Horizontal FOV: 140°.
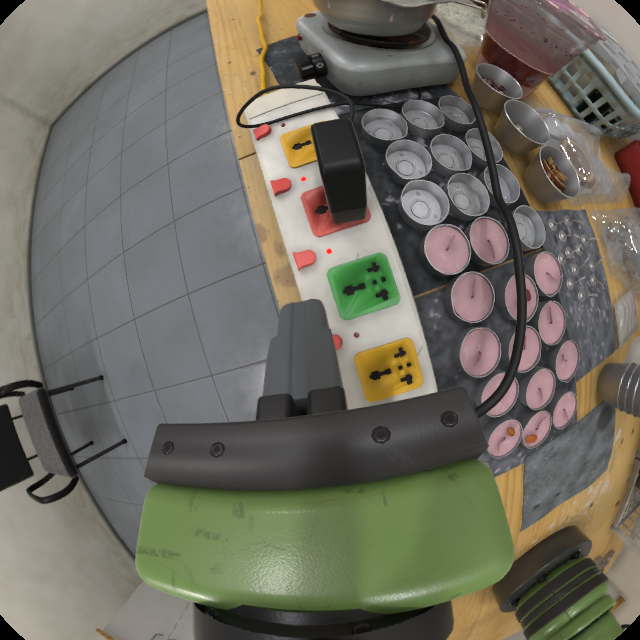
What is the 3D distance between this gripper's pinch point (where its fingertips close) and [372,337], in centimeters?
5.4

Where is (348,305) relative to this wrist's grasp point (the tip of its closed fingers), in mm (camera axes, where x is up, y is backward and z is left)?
(15, -35, -24)

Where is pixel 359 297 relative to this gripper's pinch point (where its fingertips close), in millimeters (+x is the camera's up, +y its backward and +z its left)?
(20, -34, -31)

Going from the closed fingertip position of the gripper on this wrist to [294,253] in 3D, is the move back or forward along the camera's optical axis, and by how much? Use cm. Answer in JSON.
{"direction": "forward", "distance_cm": 3.5}

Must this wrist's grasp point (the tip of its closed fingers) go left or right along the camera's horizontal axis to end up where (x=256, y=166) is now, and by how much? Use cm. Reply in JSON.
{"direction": "left", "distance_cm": 5.1}

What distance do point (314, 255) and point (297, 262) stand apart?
0.01 metres

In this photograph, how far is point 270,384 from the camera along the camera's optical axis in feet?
0.28

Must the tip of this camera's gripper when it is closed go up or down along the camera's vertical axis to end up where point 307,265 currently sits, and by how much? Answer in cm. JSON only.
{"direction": "up", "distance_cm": 4.1}

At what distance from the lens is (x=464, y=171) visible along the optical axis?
17.0 cm

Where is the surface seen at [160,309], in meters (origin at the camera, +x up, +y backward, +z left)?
(0.047, -1.023, 0.712)

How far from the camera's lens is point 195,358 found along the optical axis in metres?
1.01

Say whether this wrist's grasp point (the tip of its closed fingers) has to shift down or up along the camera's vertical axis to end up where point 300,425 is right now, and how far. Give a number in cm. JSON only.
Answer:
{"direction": "down", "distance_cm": 2.2}

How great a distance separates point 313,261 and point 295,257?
0.01 meters

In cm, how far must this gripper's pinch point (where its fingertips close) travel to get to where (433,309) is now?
11.1

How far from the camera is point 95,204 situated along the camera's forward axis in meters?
1.06

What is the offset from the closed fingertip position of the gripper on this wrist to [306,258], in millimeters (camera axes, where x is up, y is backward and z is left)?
(45, -35, 3)

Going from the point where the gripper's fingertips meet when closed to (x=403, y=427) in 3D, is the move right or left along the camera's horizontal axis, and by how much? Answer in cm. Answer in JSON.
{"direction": "right", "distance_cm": 2.6}

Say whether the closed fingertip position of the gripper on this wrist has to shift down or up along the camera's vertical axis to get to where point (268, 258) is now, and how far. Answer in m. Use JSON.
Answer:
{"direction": "up", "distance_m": 0.054}

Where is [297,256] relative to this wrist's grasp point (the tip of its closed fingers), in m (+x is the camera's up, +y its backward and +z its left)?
(0.046, -0.035, 0.009)
